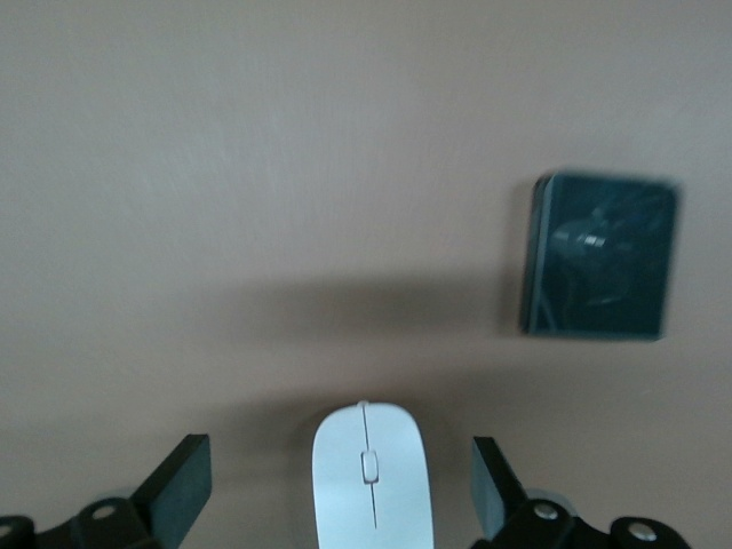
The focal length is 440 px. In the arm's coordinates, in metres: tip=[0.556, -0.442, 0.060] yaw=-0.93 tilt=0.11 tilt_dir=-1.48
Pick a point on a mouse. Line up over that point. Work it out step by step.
Mouse: at (372, 491)
Spot straight below the gripper: (337, 381)
Error right in the picture ≈ 0.015 m
Error up in the picture ≈ -0.051 m
Picture right, in the arm's axes = (cos(yaw), sin(yaw)) = (cos(-0.93), sin(-0.93)) = (0.598, -0.802)
Picture up, in the arm's axes = (-sin(yaw), cos(yaw)) = (0.802, 0.598)
Move = error right * picture right + error up * picture up = 0.015 * (0.598, -0.802) + (-0.051) * (0.802, 0.598) = (-0.032, -0.043) m
New position = tip + move = (0.556, -0.442) + (-0.032, -0.043) = (0.524, -0.485) m
Distance to move = sqrt((-0.032)^2 + (-0.043)^2) = 0.054 m
Lined up already (within 0.02 m)? 0.054 >= 0.02, so no
